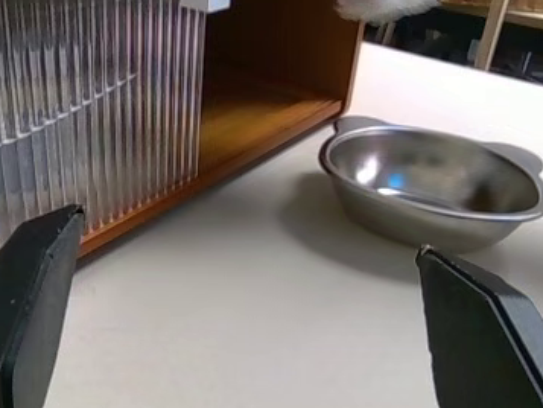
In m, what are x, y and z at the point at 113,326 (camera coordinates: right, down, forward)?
(-0.076, 0.059, 0.284)

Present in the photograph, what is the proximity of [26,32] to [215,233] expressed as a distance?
0.549ft

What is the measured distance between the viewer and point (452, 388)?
98 millimetres

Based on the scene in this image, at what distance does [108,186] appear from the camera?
323mm

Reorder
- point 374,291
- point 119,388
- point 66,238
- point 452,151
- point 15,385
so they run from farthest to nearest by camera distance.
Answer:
point 452,151, point 374,291, point 119,388, point 66,238, point 15,385

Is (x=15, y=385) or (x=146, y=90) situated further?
(x=146, y=90)

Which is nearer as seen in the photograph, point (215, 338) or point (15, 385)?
point (15, 385)

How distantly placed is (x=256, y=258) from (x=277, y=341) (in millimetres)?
70

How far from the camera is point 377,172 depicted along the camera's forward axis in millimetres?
443

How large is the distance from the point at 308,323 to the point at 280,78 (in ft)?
1.015

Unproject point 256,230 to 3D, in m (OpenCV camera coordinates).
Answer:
(-0.010, 0.017, 0.378)

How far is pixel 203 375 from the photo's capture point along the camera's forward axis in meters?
0.267

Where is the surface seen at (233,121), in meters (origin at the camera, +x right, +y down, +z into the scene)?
(-0.030, -0.065, 0.470)

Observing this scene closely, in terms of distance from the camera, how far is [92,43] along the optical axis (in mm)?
279

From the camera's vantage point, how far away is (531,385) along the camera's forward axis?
0.077 meters

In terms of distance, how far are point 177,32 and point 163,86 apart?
0.030 metres

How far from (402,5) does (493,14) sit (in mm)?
727

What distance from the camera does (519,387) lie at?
79mm

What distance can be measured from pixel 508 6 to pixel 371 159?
776 mm

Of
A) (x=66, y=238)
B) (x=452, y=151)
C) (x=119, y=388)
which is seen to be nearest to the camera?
(x=66, y=238)

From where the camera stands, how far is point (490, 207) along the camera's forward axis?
1.345 ft

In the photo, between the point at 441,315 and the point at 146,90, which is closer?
the point at 441,315

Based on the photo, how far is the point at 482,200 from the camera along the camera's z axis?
1.376 feet
